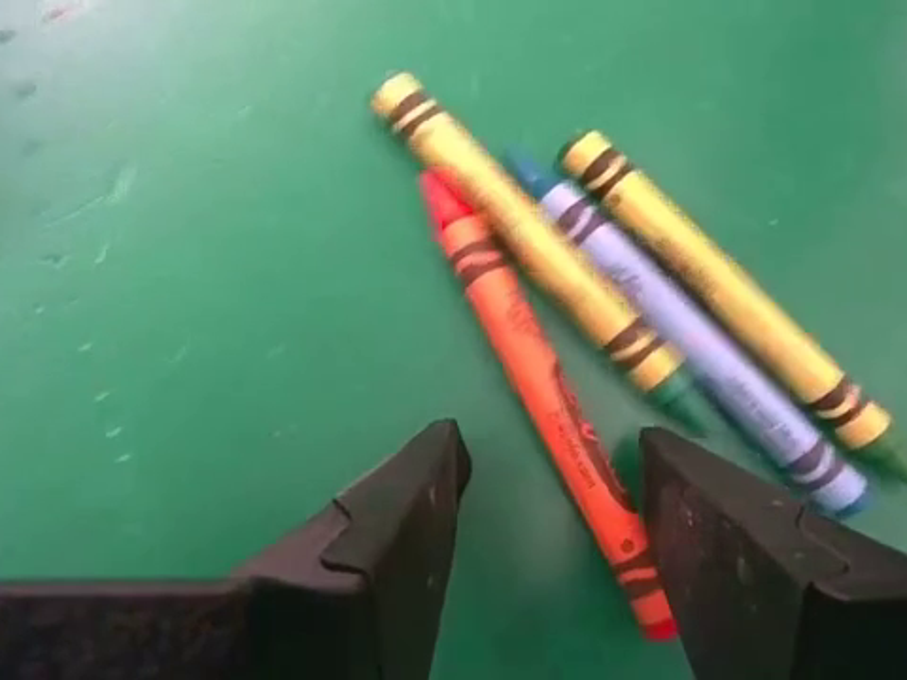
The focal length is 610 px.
1. A hand reaching in from which edge of the photo is more likely to knock the blue crayon seen at (696, 350), left or right? Format: JSON
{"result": "right"}
2. If a person looks straight into the lens, is the yellow crayon seen at (526, 238) on their left side relative to the blue crayon seen at (696, 350)? Format: JSON
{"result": "no"}
